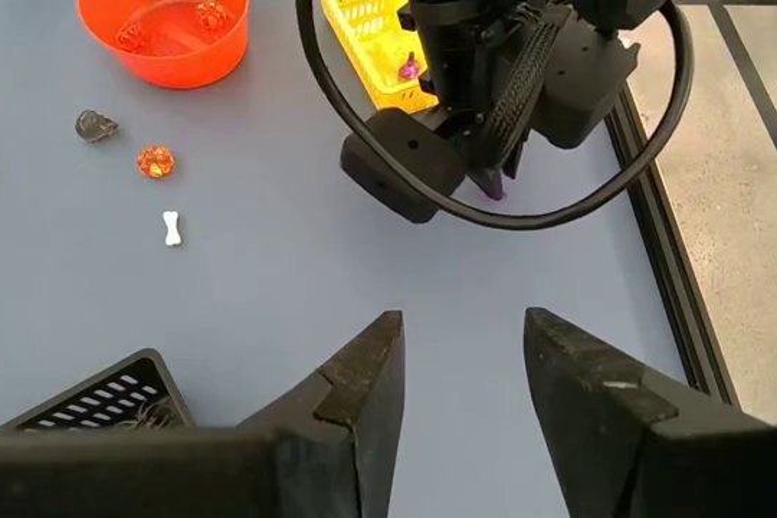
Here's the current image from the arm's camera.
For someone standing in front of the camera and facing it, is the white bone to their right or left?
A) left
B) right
B
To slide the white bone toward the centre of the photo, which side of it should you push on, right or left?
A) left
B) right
A
